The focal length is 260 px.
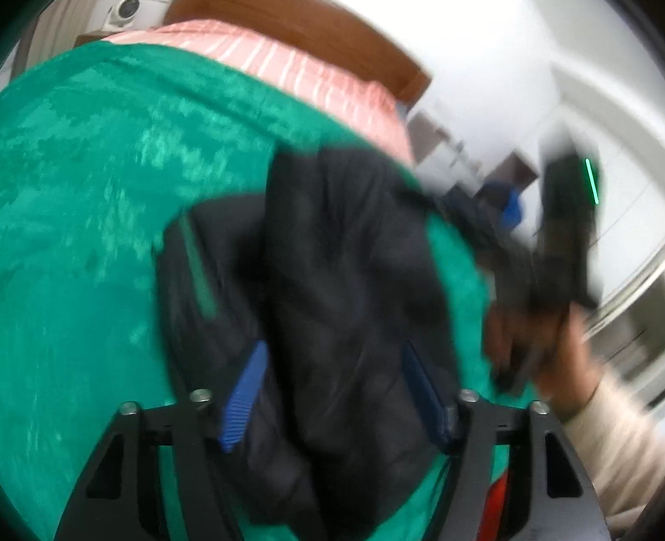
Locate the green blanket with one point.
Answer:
(101,206)

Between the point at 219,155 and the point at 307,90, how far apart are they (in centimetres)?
96.4

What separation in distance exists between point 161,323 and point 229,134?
0.392 m

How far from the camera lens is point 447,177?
186.8cm

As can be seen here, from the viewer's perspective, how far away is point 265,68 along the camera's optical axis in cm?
90.8

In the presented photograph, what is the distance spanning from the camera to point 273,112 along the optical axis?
63.2 centimetres

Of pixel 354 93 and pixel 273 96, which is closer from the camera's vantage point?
pixel 273 96

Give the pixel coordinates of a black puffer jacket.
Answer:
[346,257]

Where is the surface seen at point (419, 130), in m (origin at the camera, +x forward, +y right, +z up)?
(1.835, 0.692, 1.122)

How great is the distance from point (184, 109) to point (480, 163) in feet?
9.747

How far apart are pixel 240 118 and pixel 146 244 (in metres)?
0.414

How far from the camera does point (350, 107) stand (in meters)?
1.266

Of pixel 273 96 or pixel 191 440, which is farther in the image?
pixel 273 96

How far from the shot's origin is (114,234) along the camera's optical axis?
0.208 meters

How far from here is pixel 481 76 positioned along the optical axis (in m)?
1.574

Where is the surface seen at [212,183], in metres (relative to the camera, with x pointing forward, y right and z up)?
(0.342, -0.172, 0.127)

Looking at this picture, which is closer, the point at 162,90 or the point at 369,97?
the point at 162,90

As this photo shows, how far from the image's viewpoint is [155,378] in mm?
172

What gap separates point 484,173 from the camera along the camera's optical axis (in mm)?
2583
